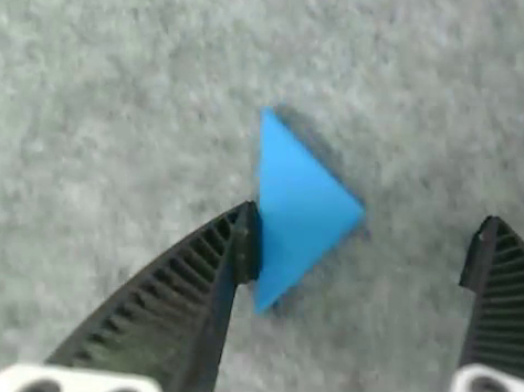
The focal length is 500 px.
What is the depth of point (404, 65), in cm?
12.1
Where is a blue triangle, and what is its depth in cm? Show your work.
Position in the image: (303, 205)
Edges: (259, 209), (364, 211)
Apparent size = √((364 − 259)² + (211 − 209)²) = 105 px
Actual size ≈ 2.4 cm
Depth = focal length × actual size / apparent size = 500 × 2.4 / 105 = 11.4 cm
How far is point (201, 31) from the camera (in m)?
0.126
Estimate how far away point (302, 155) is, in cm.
11.7
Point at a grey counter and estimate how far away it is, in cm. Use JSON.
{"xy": [98, 9], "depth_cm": 12.8}
